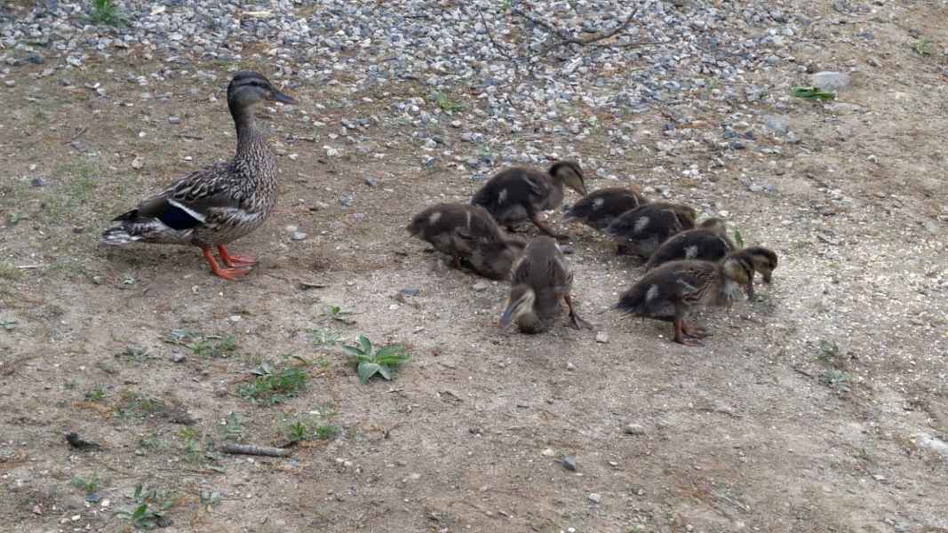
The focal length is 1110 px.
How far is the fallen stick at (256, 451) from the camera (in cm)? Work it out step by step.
Edge pixels: (221, 447), (291, 453)
Actual span ≈ 33.5 cm
Span in pixels = √((291 − 221)² + (453 − 447)²) = 70 px
Depth = focal length × actual span ÷ span in pixels = 1110 × 33.5 ÷ 70 = 531.2 cm
